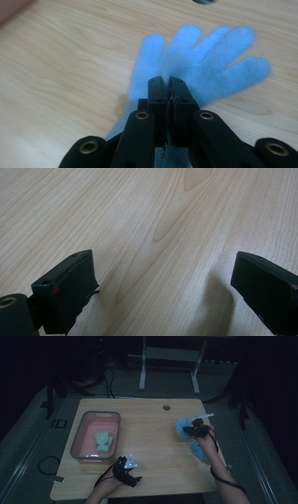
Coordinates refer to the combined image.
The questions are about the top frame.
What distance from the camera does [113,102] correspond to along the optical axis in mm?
205

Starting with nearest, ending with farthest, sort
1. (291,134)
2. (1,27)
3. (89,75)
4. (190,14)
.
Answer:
(291,134) → (89,75) → (190,14) → (1,27)

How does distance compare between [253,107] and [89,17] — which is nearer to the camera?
[253,107]

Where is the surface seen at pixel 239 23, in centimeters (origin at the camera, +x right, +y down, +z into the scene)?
(14.1, -9.4, 24.8)

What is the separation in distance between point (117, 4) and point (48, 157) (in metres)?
0.260

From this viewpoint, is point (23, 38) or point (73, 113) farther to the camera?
point (23, 38)

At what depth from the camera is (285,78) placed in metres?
0.201

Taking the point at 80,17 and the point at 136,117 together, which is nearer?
the point at 136,117

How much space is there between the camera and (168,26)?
0.842 ft

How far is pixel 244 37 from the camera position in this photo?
0.765 ft

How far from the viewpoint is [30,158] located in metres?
0.182

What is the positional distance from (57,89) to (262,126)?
0.844 ft

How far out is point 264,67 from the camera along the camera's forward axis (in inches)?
8.25

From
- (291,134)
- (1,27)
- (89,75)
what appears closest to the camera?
(291,134)

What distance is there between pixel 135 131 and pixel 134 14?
25.4 centimetres

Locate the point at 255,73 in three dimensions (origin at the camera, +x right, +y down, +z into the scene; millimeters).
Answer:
(137, -14, 206)

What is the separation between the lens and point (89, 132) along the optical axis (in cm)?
19.0

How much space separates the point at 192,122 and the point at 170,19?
0.228 m

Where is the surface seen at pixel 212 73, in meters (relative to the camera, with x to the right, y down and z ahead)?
(0.080, -0.013, 0.202)

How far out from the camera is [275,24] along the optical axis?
241mm

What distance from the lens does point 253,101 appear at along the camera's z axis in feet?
0.626

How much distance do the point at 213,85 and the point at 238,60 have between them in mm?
53

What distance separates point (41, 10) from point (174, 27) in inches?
9.80
